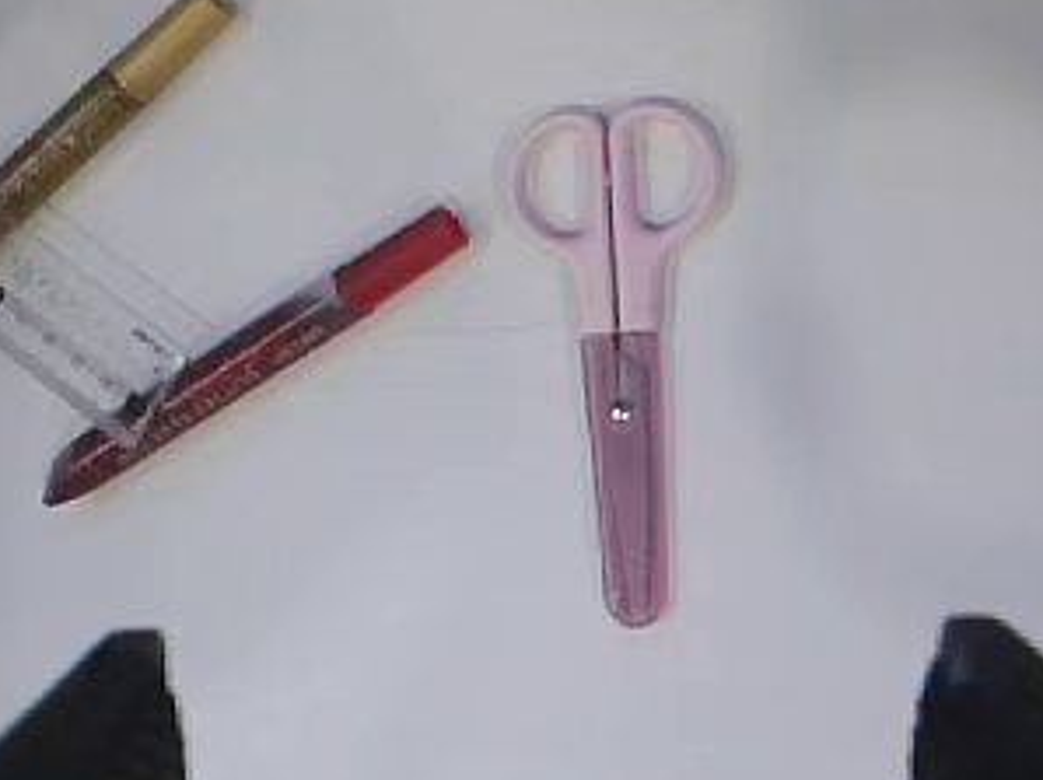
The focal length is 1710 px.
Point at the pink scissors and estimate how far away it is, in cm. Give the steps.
Pixel: (621, 239)
Endpoints: (619, 110), (619, 620)
Span in pixels = 620 - 110 = 510 px
Actual span: about 12.1 cm
Depth = focal length * actual span / span in pixels = 1710 * 12.1 / 510 = 40.6 cm
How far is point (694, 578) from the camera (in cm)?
40.1
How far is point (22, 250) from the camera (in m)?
0.460
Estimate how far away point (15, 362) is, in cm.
45.7
